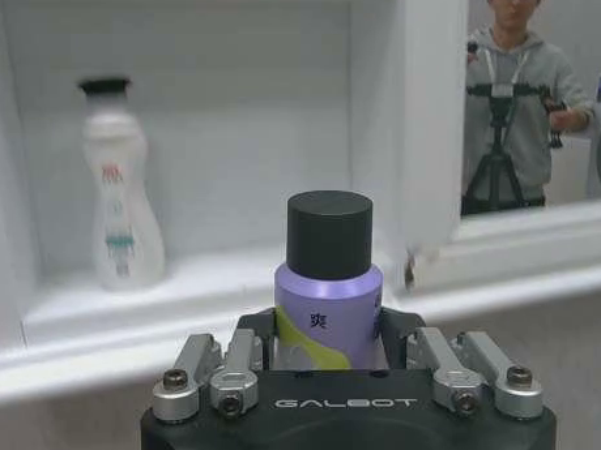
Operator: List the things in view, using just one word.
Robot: Bottles
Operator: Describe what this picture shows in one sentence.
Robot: A robot gripper holds a purple bottle with a black cap in front of a white shelf with a white bottle on it, and a mirror on the right reflects a person behind a tripod.
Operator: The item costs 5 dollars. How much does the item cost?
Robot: 5 dollars
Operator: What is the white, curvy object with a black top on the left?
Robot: A white bottle
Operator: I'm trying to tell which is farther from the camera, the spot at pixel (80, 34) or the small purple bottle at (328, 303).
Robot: spot at pixel (80, 34)
